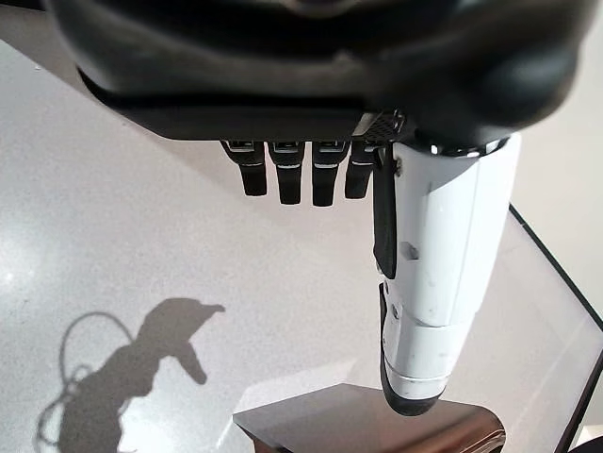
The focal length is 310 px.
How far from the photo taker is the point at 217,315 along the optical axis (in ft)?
2.108

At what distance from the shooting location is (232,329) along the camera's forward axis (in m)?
0.641

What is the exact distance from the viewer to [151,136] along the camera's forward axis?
0.797 m

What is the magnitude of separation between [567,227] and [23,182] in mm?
1908

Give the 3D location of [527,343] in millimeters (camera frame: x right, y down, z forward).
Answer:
(778, 429, 1078)

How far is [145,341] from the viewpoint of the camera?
562 millimetres

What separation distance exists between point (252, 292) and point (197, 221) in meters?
0.215

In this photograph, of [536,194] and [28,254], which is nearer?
[28,254]

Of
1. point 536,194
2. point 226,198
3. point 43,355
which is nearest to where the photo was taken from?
point 43,355

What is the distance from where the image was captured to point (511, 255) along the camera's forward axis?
132.7cm

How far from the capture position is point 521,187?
1.464m

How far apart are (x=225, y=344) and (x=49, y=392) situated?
278 mm

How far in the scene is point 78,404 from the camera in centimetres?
48.1

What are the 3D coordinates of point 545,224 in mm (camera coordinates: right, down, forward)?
(1122, 9, 1437)

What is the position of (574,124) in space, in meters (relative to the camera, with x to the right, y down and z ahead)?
(1.060, -0.391, 1.202)

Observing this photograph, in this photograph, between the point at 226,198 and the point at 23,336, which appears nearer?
the point at 23,336

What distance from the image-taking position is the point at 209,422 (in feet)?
1.787

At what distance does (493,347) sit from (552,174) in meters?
0.856

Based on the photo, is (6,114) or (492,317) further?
(492,317)

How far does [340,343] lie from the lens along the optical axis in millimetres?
735

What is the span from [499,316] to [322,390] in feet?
2.568

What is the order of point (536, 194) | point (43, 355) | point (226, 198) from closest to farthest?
1. point (43, 355)
2. point (226, 198)
3. point (536, 194)

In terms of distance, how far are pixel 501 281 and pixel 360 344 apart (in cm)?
77.0
